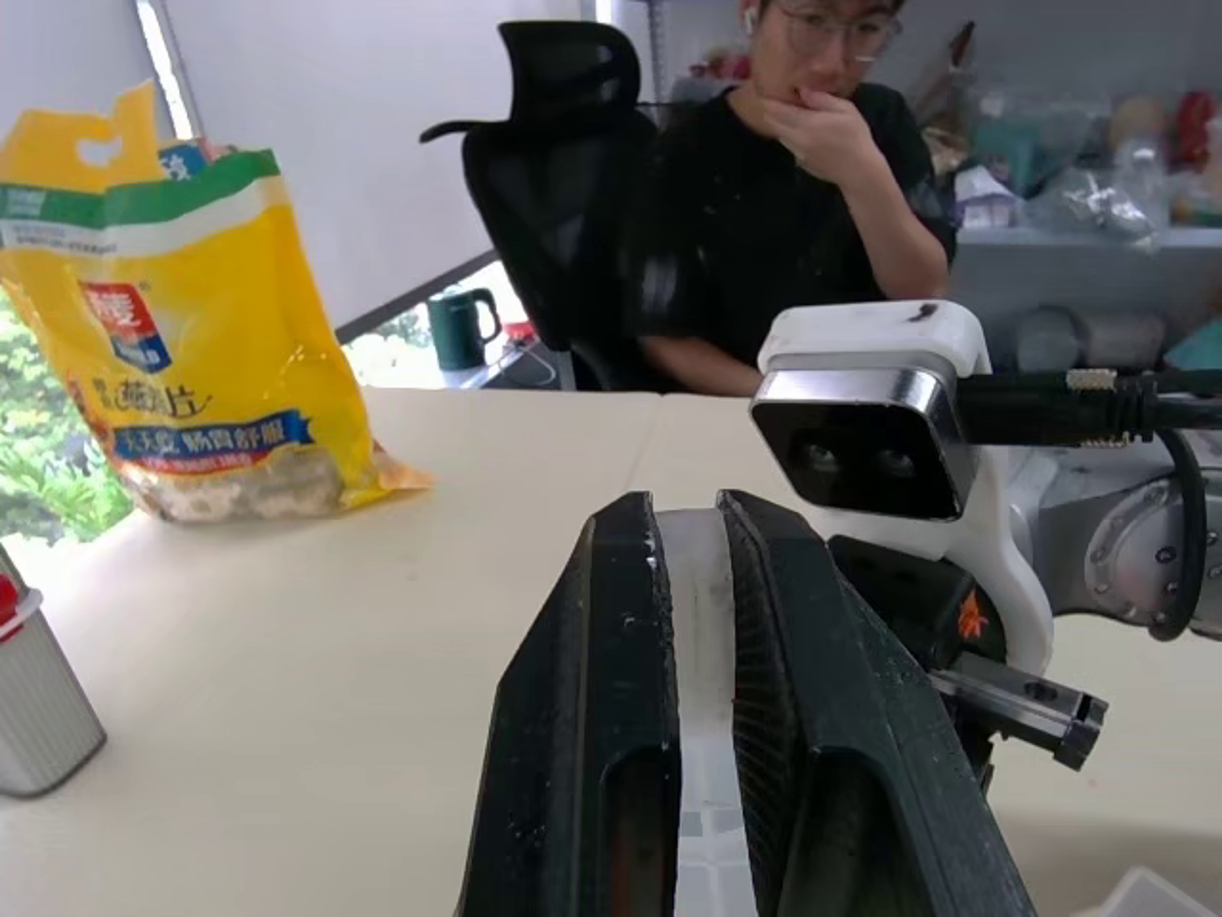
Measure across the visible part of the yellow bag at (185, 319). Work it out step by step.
Physical size ≈ 27.4 cm
Opposite edges: (88, 116), (279, 516)
Size in the image = √((279 - 88)² + (516 - 116)²) = 443 px
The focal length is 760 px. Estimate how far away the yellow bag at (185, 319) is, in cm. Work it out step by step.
Distance = focal length × physical size / size in the image = 760 × 27.4 / 443 = 47.0 cm
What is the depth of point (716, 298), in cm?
101.0
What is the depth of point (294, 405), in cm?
51.1
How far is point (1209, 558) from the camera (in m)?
0.213
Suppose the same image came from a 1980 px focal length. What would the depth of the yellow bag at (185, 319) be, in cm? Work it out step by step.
Distance = focal length × physical size / size in the image = 1980 × 27.4 / 443 = 122.5 cm
